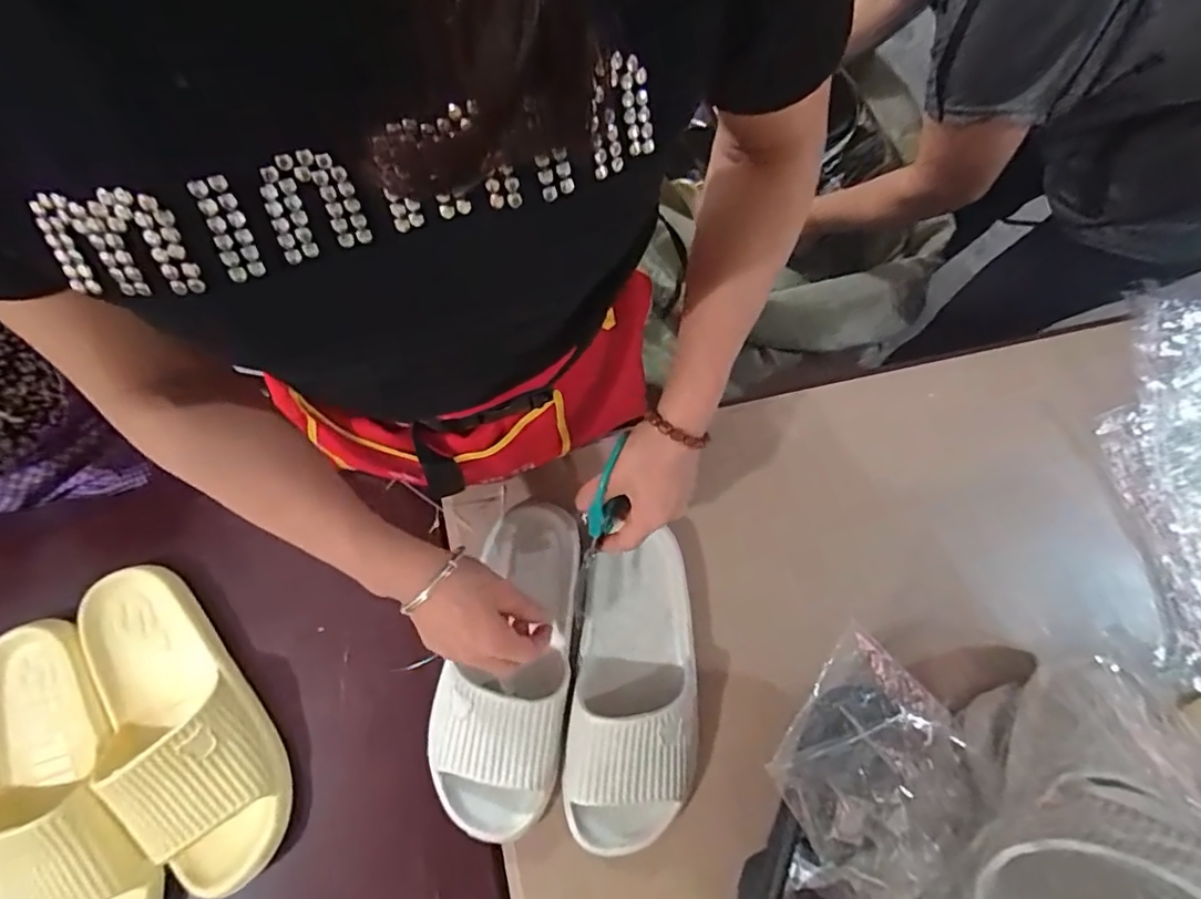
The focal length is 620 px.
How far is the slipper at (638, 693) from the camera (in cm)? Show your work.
Edges: (654, 532), (617, 857)
Actual size parallel to the image plane ≈ 26.0 cm
Size in the image = √((654 - 617)² + (857 - 532)²) = 327 px
Depth = focal length × actual size / size in the image = 620 × 26.0 / 327 = 49.3 cm
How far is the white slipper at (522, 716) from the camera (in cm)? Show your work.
Edges: (530, 501), (487, 843)
Actual size parallel to the image plane ≈ 27.7 cm
Size in the image = √((530 - 487)² + (843 - 501)²) = 345 px
Depth = focal length × actual size / size in the image = 620 × 27.7 / 345 = 49.8 cm
